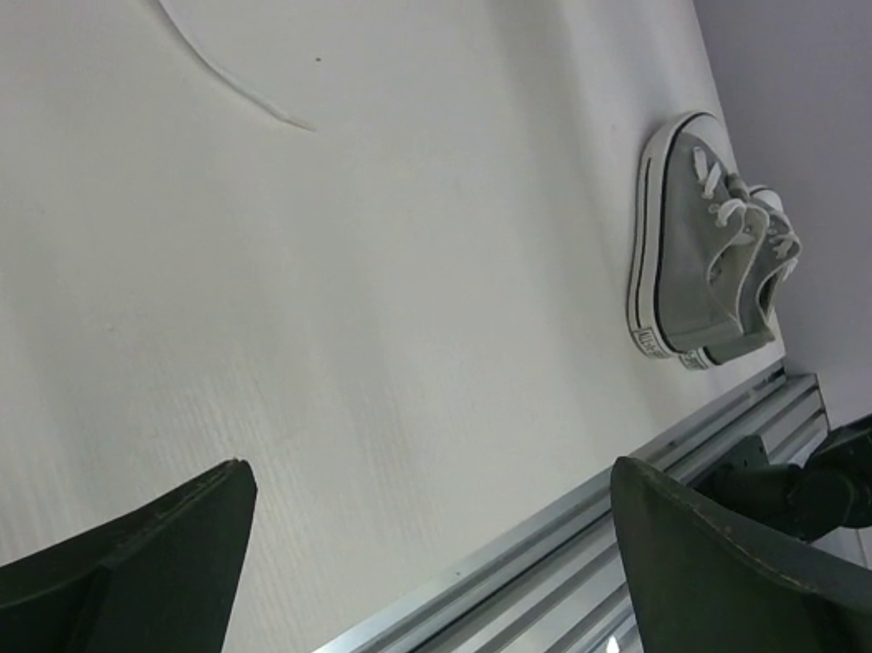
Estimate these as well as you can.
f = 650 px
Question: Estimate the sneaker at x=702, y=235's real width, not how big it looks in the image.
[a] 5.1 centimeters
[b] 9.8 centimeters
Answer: b

